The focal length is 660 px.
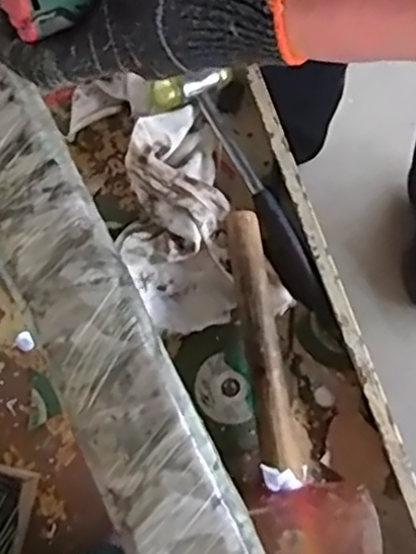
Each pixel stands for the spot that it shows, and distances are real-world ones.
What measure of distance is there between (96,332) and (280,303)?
0.841 ft

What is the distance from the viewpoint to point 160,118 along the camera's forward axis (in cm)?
58.2

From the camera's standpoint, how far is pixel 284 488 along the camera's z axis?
0.513 m

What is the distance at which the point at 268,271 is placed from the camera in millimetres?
574

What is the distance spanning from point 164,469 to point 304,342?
0.905 feet

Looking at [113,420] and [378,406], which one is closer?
[113,420]

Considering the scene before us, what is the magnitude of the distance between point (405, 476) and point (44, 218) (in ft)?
1.179

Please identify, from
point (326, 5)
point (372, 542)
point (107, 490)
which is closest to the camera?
point (326, 5)

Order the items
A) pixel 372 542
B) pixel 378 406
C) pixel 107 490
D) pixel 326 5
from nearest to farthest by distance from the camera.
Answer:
1. pixel 326 5
2. pixel 107 490
3. pixel 372 542
4. pixel 378 406

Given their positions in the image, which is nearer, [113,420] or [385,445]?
[113,420]

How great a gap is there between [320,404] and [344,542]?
11.5 centimetres

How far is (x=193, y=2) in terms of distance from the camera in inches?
10.88

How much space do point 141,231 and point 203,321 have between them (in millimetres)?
96

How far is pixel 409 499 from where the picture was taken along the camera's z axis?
21.38 inches

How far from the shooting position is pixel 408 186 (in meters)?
1.195

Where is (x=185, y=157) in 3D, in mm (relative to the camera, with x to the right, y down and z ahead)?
(-21, -110, 600)

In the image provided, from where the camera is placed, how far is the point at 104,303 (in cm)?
35.1

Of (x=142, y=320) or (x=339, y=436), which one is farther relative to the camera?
(x=339, y=436)

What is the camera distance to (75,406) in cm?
34.2

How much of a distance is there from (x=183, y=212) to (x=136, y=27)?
284mm

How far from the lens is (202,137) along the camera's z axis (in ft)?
1.976

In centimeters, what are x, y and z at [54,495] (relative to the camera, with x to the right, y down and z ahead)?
(-12.8, 17.9, 55.6)

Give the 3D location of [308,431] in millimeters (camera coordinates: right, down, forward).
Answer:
(83, 128, 574)
